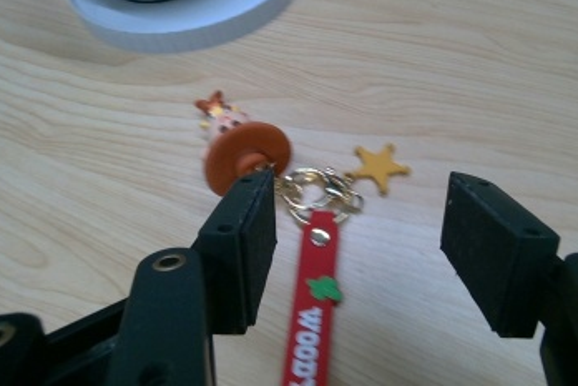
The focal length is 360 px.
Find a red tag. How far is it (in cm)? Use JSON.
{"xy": [319, 296], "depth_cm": 14.6}
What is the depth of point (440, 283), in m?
0.153
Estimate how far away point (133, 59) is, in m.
0.235
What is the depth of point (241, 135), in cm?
15.5
